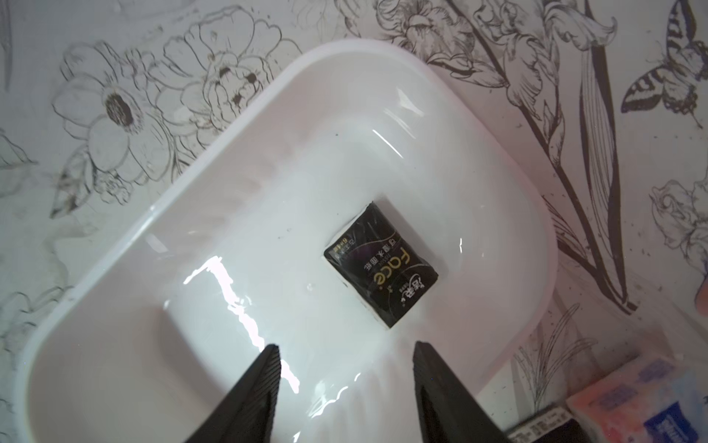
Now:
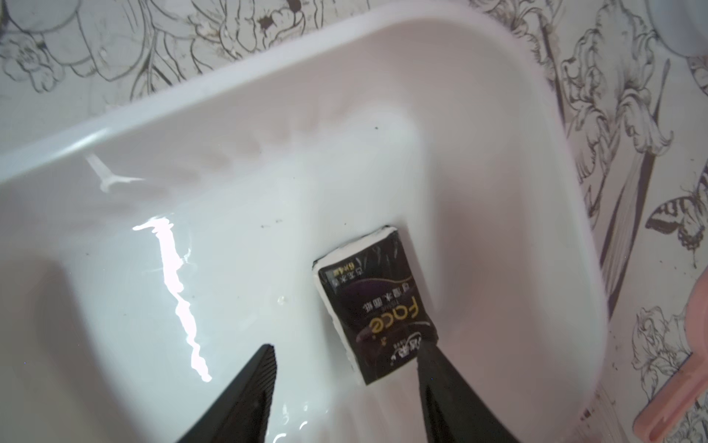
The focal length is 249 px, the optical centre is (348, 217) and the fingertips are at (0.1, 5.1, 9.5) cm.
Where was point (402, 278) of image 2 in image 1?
[387, 236]
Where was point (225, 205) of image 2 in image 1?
[249, 232]
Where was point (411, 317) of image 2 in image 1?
[405, 263]
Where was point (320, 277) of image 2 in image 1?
[327, 257]
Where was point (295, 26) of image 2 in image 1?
[256, 91]
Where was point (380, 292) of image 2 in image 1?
[373, 252]
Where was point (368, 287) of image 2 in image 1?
[362, 251]
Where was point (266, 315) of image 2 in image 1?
[303, 301]
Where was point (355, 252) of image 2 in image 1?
[346, 230]
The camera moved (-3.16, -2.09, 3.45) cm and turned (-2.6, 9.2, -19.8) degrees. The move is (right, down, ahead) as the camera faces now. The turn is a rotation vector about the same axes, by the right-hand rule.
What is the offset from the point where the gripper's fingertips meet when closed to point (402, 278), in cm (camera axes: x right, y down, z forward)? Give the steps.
In image 1: (387, 236)
Lens distortion: small
Without the rotation = (387, 236) rotated by (2.6, -9.2, 19.8) degrees = (341, 230)
Disparity in x = 341 − 402 = -61 px
Pixels from centre = 341 − 348 = -7 px
Depth = (focal length × move right − pixels from centre × move ahead) ÷ disparity = (249 × (-3.16) − (-7) × 3.45) ÷ (-61) = (-786.84 − (-24.15)) ÷ (-61) = -762.69 ÷ (-61) = 12.5 cm
Right of the camera ≈ 2.7 cm
Down from the camera ≈ 2.9 cm
From the fingertips = (right, down, depth) − fingertips = (2.7, 2.9, 12.5) − (0.1, 5.1, 9.5) = (2.6, -2.2, 3.0) cm
Would closing now pinch that exact spot? no
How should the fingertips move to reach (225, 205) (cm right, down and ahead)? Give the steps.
In image 1: (249, 232)
Lens distortion: small
Without the rotation = (249, 232) rotated by (2.6, -9.2, 19.8) degrees = (203, 177)
Disparity in y = 177 − 205 = -28 px
Pixels from centre = 177 − 217 = -40 px
Depth = (focal length × move down − pixels from centre × move ahead) ÷ disparity = (249 × (-2.09) − (-40) × 3.45) ÷ (-28) = (-520.41 − (-138)) ÷ (-28) = -382.41 ÷ (-28) = 13.7 cm
Right of the camera = (x − centre x) × depth ÷ focal length = (225 − 348) × 13.7 ÷ 249 = -6.8 cm
Down from the camera = (y − centre y) × depth ÷ focal length = (205 − 217) × 13.7 ÷ 249 = -0.7 cm
From the fingertips = (right, down, depth) − fingertips = (-6.8, -0.7, 13.7) − (0.1, 5.1, 9.5) = (-6.9, -5.8, 4.2) cm
Would closing now pinch that exact spot? no
